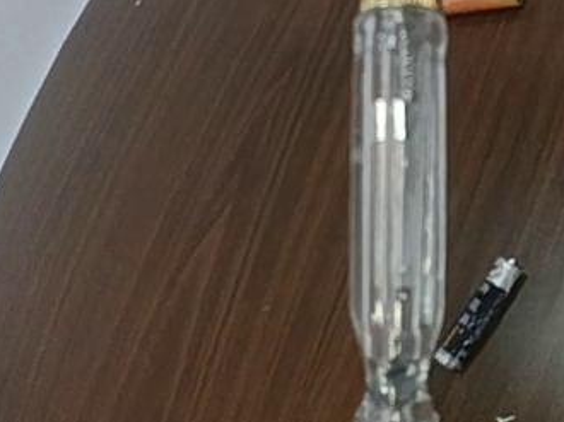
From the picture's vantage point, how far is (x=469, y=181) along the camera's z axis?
0.694ft

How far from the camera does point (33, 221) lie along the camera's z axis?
486 millimetres

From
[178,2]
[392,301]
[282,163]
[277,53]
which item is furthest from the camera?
[178,2]

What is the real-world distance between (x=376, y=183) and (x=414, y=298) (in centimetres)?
1.7

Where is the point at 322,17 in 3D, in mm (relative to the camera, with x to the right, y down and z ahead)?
(21, -109, 313)

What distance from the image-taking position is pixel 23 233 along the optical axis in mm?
493

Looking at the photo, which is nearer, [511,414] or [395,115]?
[395,115]

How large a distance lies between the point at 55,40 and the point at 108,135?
0.983 feet

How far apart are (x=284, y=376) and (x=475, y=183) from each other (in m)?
0.112

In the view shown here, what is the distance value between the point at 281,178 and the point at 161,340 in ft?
0.359

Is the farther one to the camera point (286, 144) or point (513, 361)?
point (286, 144)

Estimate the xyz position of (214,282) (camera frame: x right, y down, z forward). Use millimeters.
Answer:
(-34, 36, 289)

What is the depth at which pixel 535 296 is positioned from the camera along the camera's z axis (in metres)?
0.178

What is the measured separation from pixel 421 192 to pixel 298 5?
284 millimetres

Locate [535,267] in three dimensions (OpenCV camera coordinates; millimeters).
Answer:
(86, 20, 182)

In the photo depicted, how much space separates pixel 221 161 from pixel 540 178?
0.604 feet

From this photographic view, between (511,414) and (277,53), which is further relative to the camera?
(277,53)

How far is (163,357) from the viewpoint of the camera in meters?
0.297

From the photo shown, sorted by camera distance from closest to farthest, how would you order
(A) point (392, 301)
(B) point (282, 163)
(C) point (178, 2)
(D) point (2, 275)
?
1. (A) point (392, 301)
2. (B) point (282, 163)
3. (C) point (178, 2)
4. (D) point (2, 275)

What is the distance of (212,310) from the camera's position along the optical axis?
0.930 feet

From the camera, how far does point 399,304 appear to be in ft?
0.253

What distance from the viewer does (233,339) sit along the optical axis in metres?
0.266

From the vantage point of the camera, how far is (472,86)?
0.227 metres
